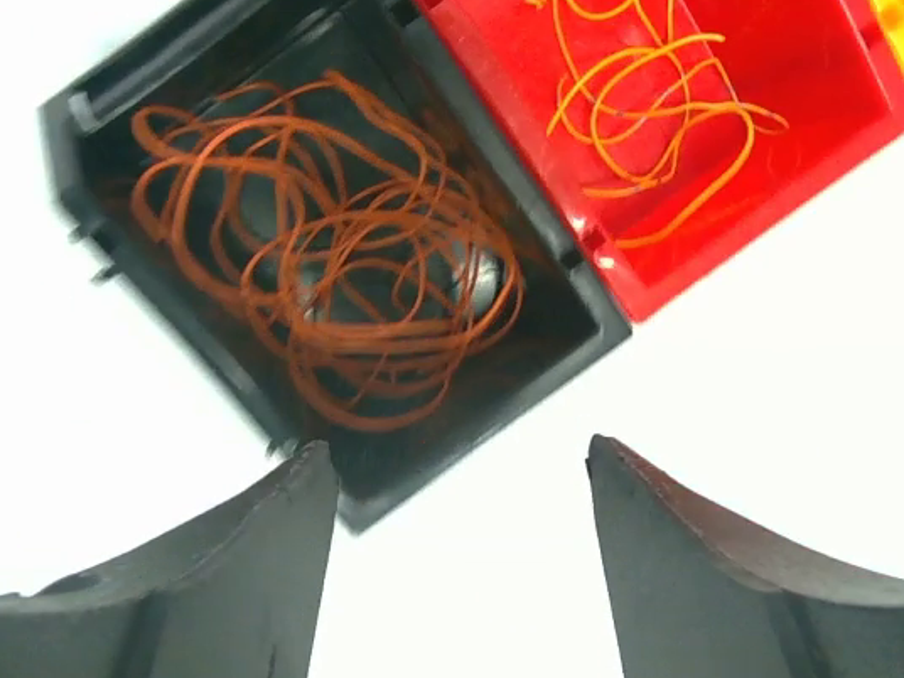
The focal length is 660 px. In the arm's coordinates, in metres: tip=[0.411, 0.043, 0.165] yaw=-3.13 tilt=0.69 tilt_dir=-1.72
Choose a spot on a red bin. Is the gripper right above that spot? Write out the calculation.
Red bin: pixel (812, 59)
Where the gripper would land: (426, 355)
Offset right in the picture ≈ 0.134 m
Offset up in the picture ≈ 0.107 m
Picture right, in the arm's axes = (cos(yaw), sin(yaw)) = (cos(-3.13), sin(-3.13)) = (-1.000, -0.012)
Picture up, in the arm's axes = (-sin(yaw), cos(yaw)) = (0.012, -1.000)
Move = offset right · picture right + offset up · picture up = 0.134 · (-1.000, -0.012) + 0.107 · (0.012, -1.000) = (-0.133, -0.109) m
Goal = tip + move = (0.411, 0.043) + (-0.133, -0.109) = (0.278, -0.066) m
Distance to move = √((-0.133)² + (-0.109)²) = 0.172 m
Lined up (within 0.02 m)? 0.172 ≥ 0.02, so no
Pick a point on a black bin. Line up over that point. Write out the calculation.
Black bin: pixel (432, 444)
Where the gripper would land: (426, 355)
Offset right in the picture ≈ -0.002 m
Offset up in the picture ≈ -0.023 m
Picture right, in the arm's axes = (cos(yaw), sin(yaw)) = (cos(-3.13), sin(-3.13)) = (-1.000, -0.012)
Picture up, in the arm's axes = (-sin(yaw), cos(yaw)) = (0.012, -1.000)
Move = offset right · picture right + offset up · picture up = -0.002 · (-1.000, -0.012) + (-0.023) · (0.012, -1.000) = (0.002, 0.023) m
Goal = tip + move = (0.411, 0.043) + (0.002, 0.023) = (0.413, 0.066) m
Distance to move = √(0.002² + 0.023²) = 0.023 m
Lined up to begin with (within 0.02 m)? 0.023 ≥ 0.02, so no
